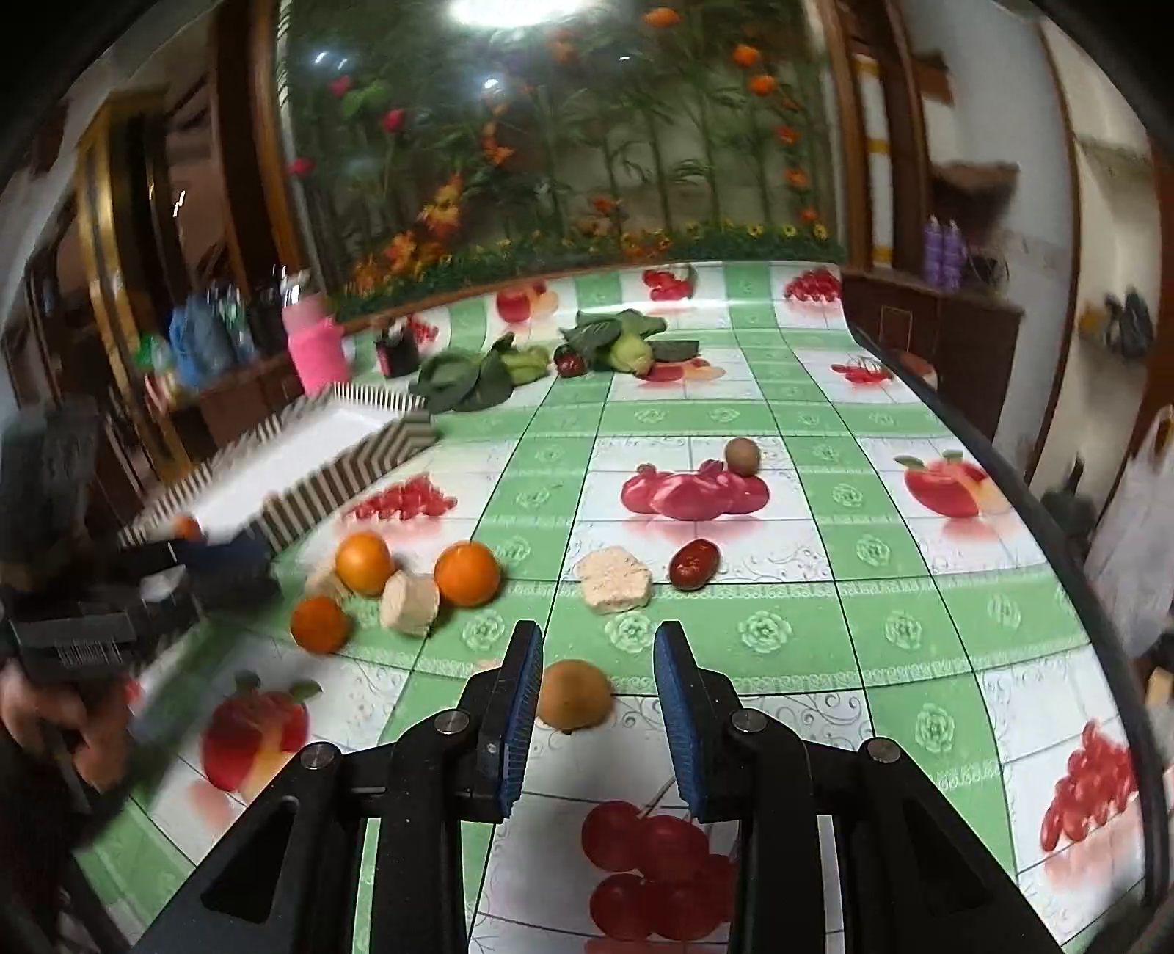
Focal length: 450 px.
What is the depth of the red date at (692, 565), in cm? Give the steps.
True size ≈ 2.8 cm
Edges: (673, 585), (714, 544)
Apparent size = √((714 − 673)² + (585 − 544)²) = 58 px
Distance from the camera = focal length × true size ÷ apparent size = 450 × 2.8 ÷ 58 = 21.7 cm
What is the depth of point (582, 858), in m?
0.119
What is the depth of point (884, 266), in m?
1.095
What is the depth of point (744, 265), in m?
0.485
